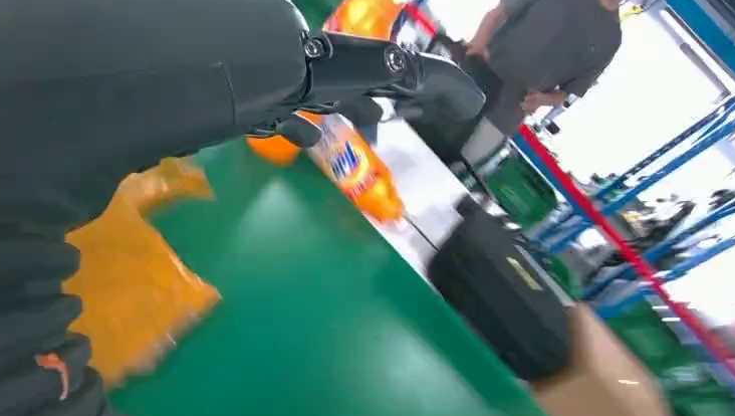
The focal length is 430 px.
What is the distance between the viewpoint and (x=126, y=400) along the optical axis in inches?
11.21

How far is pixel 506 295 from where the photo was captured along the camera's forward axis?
25.24 inches

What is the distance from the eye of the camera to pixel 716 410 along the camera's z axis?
6.905ft

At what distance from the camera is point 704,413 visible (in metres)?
2.12
